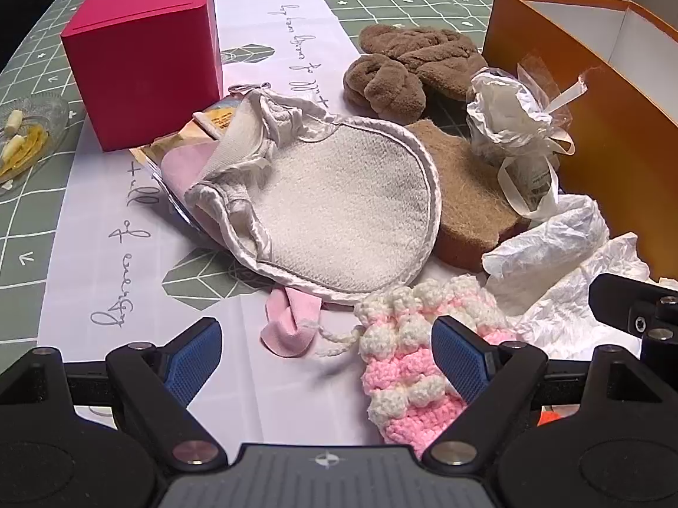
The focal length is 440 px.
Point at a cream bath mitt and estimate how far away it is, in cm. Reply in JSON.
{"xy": [348, 204], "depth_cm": 28.2}
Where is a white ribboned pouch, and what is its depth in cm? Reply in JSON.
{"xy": [513, 121], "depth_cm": 24.9}
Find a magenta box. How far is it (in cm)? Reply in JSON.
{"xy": [148, 50], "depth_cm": 29.3}
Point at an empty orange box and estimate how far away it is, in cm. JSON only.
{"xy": [637, 157], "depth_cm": 23.7}
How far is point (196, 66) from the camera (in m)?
0.314
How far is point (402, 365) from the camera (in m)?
0.201
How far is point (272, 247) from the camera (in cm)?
25.9
